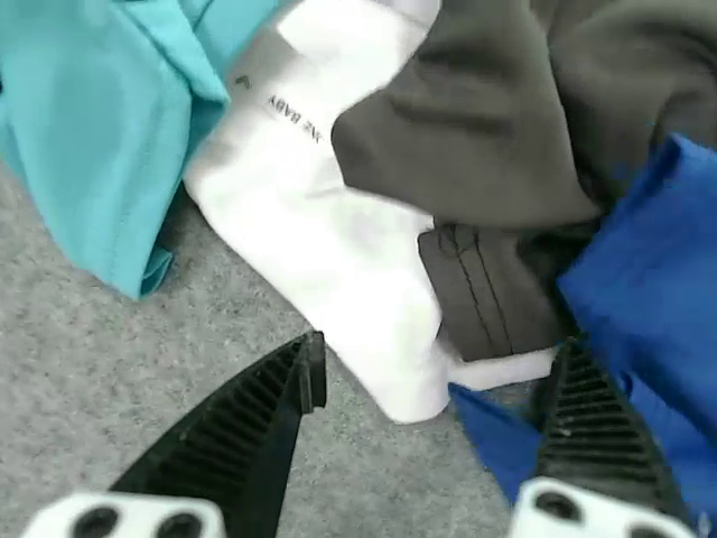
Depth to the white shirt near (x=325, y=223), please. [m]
0.175 metres
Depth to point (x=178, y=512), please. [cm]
7.2 centimetres
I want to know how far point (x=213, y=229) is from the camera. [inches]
7.2 inches
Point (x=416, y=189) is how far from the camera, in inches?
5.5 inches
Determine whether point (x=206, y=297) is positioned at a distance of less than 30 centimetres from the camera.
yes
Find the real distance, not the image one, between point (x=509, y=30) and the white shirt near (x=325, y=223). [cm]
8.2 centimetres
